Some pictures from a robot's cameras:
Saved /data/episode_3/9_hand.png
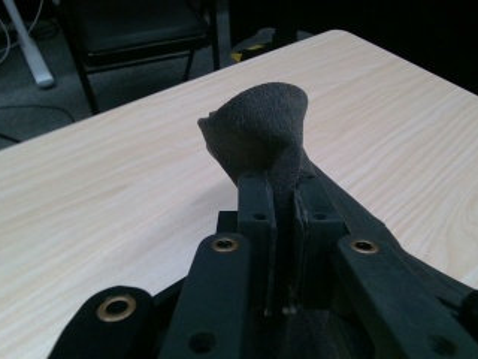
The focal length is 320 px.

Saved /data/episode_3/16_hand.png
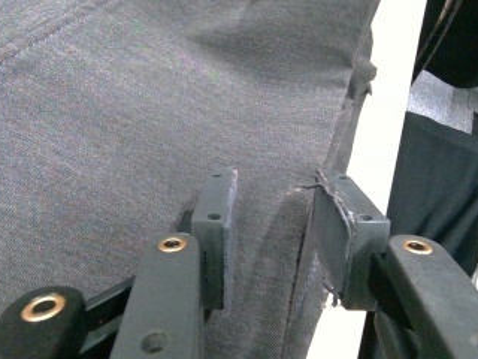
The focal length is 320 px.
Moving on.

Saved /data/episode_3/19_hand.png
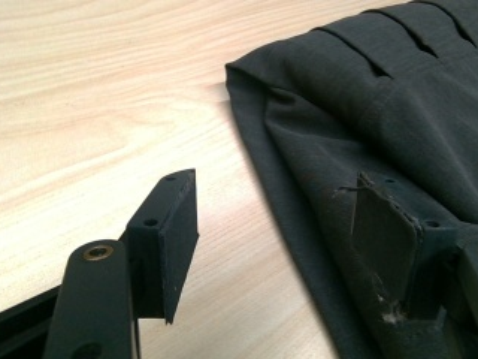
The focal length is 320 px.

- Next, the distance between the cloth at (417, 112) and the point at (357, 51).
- 0.053 m
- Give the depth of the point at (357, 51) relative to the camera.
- 0.193 m
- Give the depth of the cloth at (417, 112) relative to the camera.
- 0.172 m
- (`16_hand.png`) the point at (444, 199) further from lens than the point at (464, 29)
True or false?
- false
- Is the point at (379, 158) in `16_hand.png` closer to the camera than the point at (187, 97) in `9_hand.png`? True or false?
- true
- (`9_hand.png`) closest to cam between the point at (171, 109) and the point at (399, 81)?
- the point at (171, 109)
